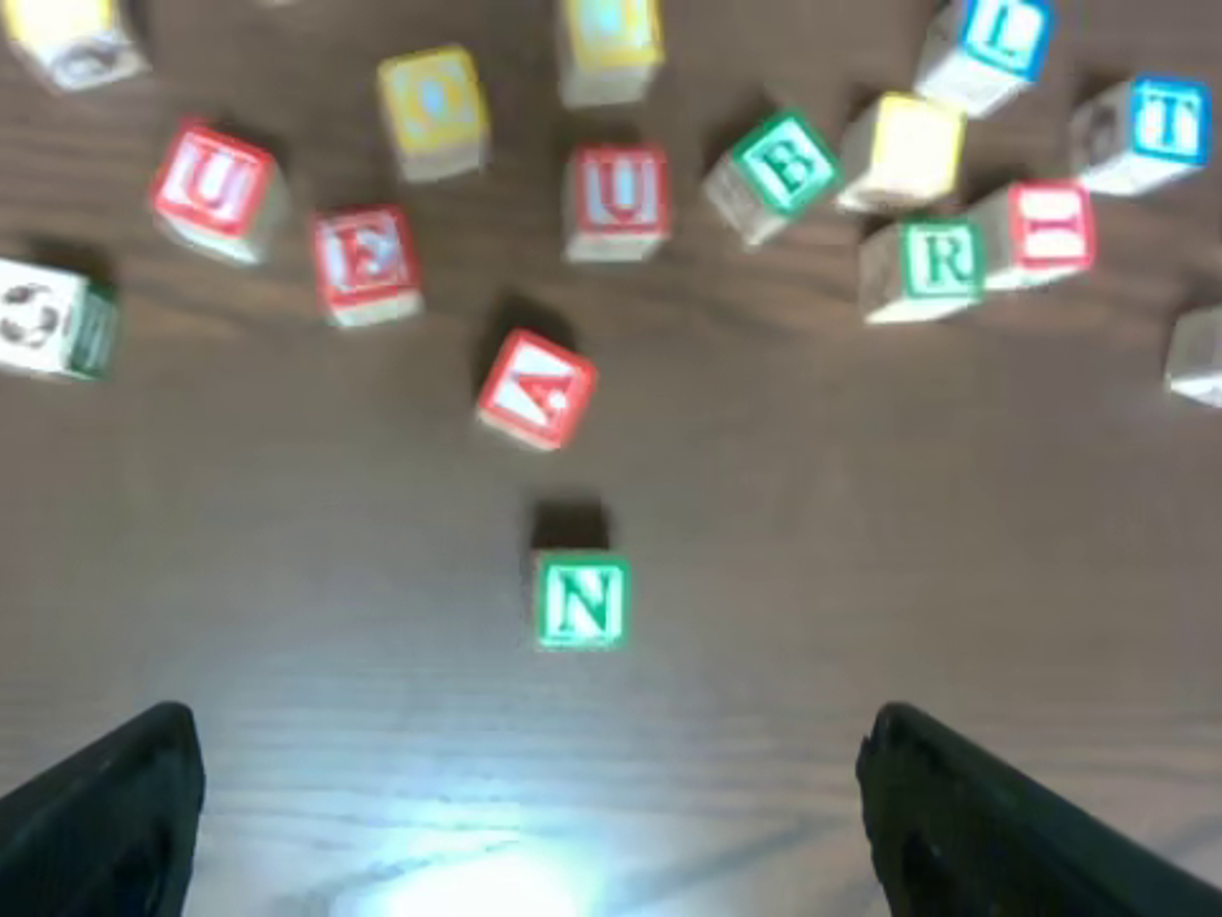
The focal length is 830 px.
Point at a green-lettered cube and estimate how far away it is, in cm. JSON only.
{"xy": [777, 174], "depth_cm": 28.2}
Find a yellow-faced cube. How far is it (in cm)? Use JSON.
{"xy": [902, 143], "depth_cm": 28.6}
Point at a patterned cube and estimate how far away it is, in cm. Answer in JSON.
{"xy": [426, 80], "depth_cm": 27.1}
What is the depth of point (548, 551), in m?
0.274
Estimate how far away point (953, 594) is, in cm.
31.4
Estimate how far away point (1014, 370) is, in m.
0.321
